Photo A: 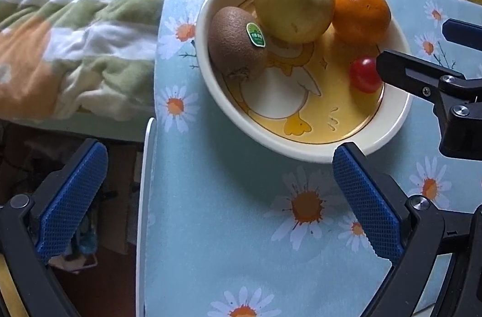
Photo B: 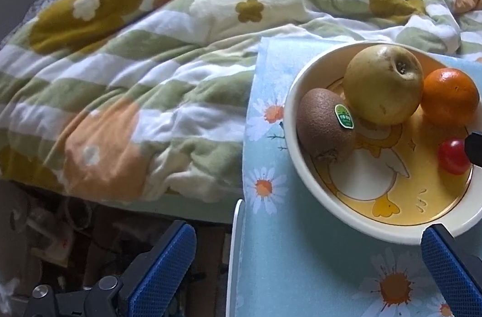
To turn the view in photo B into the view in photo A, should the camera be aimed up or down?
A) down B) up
A
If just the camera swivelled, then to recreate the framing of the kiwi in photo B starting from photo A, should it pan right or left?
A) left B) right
A
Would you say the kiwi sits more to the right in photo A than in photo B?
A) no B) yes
A
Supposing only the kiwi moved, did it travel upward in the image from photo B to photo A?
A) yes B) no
A
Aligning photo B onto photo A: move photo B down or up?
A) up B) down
A
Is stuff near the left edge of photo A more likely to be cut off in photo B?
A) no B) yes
A
